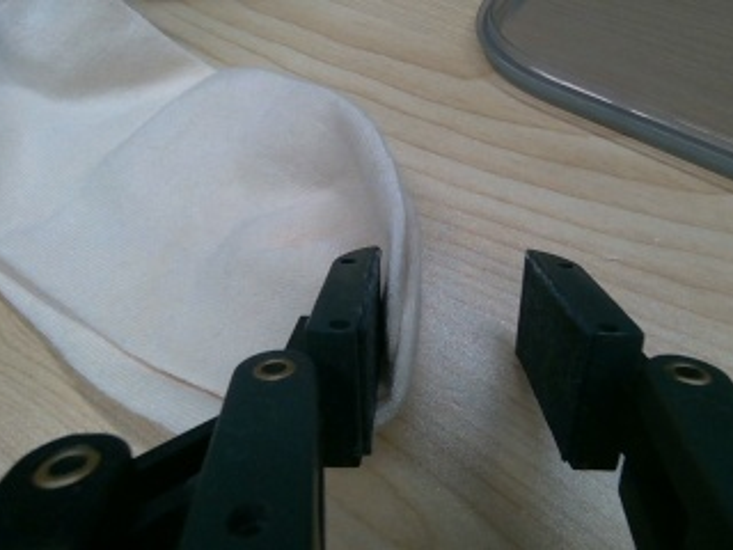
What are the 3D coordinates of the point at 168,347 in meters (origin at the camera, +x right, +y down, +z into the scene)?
(-0.039, 0.014, 0.102)

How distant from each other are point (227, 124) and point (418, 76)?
0.067m

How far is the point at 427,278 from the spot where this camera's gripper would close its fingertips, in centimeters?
1.2

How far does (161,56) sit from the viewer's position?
0.475 feet

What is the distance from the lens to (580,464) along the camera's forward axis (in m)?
0.074

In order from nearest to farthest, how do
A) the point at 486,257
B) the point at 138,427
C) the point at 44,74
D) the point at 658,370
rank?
the point at 658,370 < the point at 138,427 < the point at 486,257 < the point at 44,74

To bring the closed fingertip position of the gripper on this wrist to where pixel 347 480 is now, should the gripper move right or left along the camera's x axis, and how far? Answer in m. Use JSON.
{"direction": "left", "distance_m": 0.023}

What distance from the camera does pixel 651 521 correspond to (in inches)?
2.48

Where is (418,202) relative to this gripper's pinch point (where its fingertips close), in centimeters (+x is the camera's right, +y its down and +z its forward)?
(-0.5, -2.6, 2.2)

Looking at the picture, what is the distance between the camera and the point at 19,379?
11.6 centimetres

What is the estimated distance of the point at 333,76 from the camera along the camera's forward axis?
0.532 feet

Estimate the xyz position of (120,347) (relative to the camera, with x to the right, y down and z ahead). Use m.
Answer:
(-0.048, 0.014, 0.103)

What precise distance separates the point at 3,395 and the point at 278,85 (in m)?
0.094

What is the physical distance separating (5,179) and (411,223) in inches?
4.05

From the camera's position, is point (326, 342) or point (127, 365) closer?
point (326, 342)

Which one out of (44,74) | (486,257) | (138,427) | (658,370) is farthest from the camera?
(44,74)

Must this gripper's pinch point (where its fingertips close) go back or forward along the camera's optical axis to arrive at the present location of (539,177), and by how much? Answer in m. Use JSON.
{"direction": "forward", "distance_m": 0.023}

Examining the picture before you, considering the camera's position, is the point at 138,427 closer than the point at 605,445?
No

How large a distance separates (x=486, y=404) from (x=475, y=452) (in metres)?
0.010

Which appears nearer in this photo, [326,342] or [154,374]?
[326,342]

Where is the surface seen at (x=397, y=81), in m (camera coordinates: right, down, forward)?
(0.010, -0.062, 0.159)

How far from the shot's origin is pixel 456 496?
9.5cm

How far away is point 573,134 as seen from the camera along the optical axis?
14.2 centimetres

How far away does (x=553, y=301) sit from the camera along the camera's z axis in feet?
0.257

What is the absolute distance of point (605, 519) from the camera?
0.296 ft

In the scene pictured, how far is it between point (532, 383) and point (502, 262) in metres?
0.039
